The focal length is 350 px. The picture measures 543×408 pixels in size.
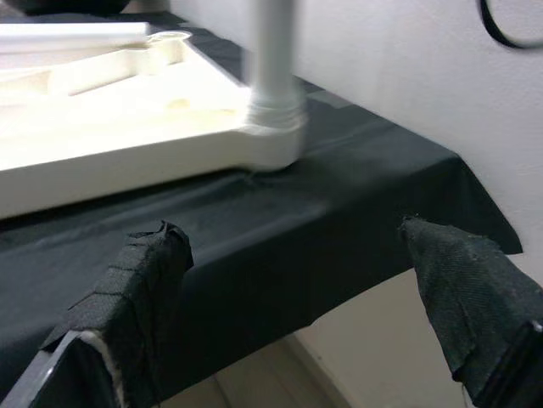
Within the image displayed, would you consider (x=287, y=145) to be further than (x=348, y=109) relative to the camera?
No

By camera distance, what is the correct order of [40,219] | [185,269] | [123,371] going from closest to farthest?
[123,371] < [185,269] < [40,219]

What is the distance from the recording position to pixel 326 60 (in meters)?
0.473

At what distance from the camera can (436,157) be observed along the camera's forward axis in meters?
0.338

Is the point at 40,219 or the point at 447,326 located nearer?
the point at 447,326

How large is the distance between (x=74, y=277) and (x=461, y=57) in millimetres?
374

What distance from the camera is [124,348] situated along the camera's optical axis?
64mm

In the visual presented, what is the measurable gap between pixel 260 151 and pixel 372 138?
13.9 cm

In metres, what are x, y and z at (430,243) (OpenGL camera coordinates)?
(0.042, -0.011, -0.090)

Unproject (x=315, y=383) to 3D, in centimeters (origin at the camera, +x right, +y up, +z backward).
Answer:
(10.1, -43.1, -81.8)

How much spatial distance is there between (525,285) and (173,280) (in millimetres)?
80

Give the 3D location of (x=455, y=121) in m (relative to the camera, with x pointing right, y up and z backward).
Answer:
(0.188, 0.084, -0.353)

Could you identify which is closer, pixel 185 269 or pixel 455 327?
pixel 455 327

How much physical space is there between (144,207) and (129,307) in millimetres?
198

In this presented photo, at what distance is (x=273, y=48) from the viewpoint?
251 mm

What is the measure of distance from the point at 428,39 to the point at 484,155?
0.131 m

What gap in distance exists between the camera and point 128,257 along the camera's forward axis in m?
0.078

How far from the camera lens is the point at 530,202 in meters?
0.316

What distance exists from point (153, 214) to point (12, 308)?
0.316 ft

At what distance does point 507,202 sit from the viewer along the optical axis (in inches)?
13.09

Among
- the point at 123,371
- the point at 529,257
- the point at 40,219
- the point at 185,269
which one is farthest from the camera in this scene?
the point at 529,257

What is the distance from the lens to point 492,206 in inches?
13.41

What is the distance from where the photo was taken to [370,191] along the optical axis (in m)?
0.291
